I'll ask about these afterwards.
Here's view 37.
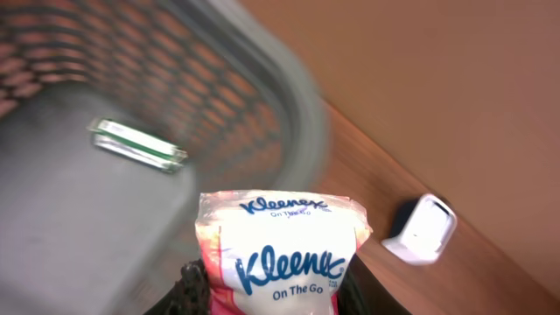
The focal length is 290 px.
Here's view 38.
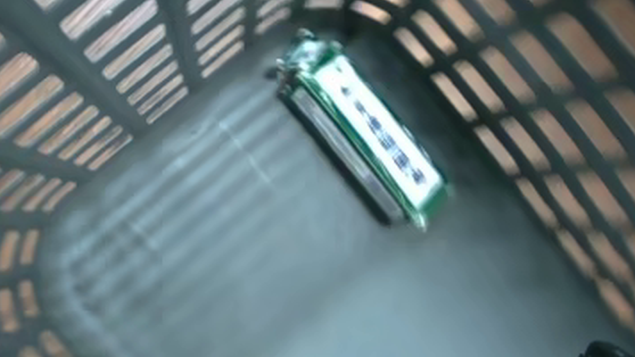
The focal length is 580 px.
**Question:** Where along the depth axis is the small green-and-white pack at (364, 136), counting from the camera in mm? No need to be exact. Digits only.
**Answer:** 288

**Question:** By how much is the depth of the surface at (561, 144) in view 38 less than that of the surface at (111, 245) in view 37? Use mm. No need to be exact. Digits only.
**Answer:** 74

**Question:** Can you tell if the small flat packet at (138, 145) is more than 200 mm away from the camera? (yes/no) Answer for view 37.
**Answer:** Yes.

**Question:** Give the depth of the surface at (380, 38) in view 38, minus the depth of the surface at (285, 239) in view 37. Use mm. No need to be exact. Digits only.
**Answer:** 236

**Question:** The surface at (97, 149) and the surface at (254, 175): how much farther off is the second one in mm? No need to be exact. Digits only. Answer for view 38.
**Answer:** 55

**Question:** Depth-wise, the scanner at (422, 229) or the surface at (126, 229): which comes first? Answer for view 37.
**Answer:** surface at (126, 229)

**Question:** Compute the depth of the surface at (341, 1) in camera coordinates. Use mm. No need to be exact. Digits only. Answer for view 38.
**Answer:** 290

